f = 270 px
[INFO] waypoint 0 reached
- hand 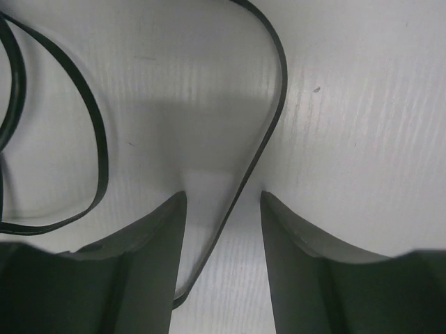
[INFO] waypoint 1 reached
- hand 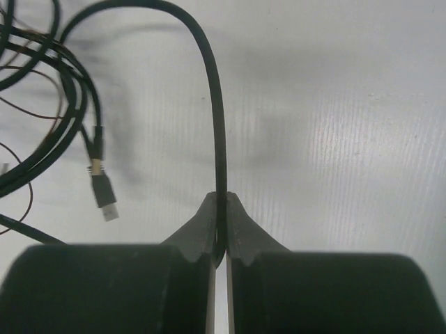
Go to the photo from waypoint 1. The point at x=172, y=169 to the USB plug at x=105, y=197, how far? 2.9 inches
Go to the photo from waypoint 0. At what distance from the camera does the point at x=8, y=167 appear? 5.8 inches
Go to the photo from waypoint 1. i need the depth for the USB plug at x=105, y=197 10.6 inches
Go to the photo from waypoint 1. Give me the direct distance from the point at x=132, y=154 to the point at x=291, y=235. 6.8 inches
